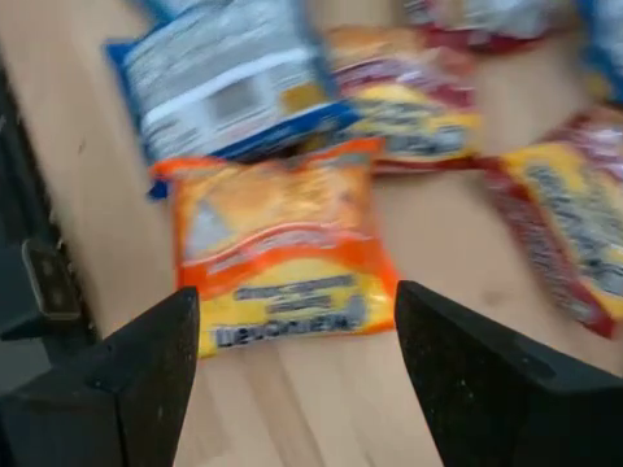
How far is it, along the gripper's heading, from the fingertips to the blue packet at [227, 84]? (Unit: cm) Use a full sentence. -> In the pointing direction, the distance still to close between the jaws and the blue packet at [227, 84] is 16.6 cm.
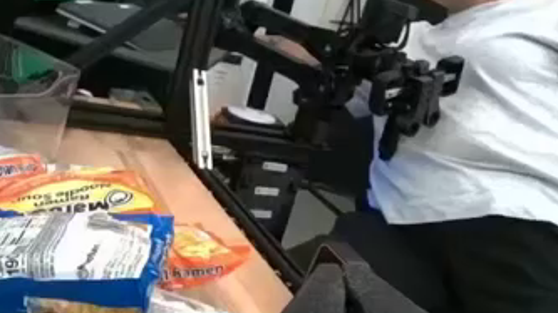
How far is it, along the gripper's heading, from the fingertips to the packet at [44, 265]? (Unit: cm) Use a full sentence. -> In the pointing direction, the distance still to close between the jaws and the packet at [44, 265] is 12.6 cm.
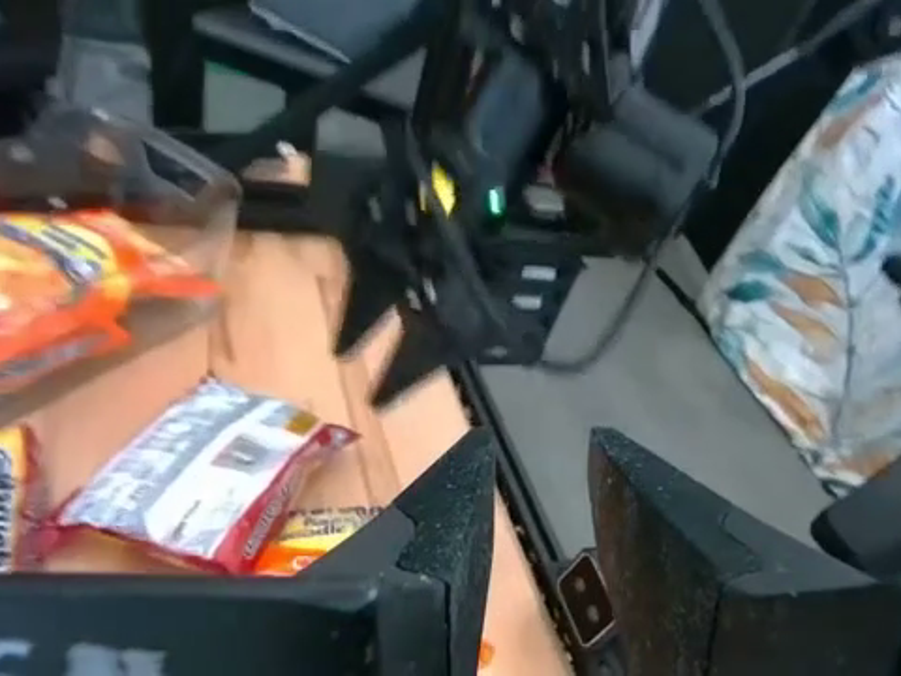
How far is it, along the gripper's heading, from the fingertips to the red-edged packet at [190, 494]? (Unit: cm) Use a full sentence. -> In the pointing direction, the distance still to close between the jaws and the red-edged packet at [190, 494] is 18.1 cm.
